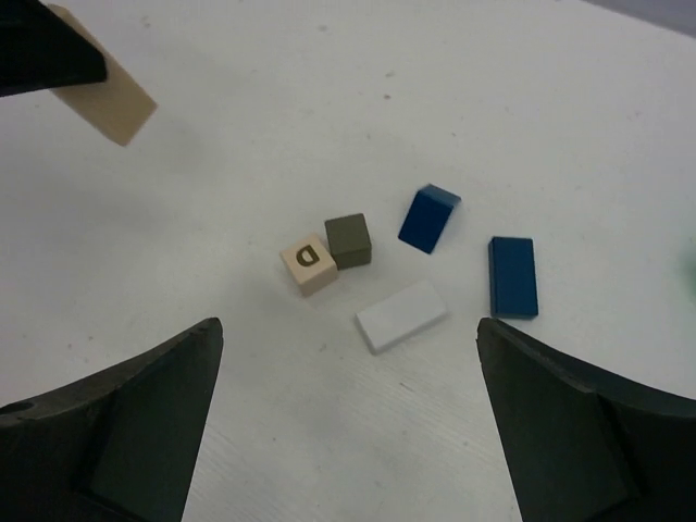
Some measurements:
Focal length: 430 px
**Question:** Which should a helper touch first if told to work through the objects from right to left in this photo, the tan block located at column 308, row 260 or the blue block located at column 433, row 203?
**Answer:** the blue block

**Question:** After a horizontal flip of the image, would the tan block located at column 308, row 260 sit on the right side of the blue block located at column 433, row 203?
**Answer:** yes

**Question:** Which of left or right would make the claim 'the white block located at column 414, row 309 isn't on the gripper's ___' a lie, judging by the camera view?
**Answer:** right

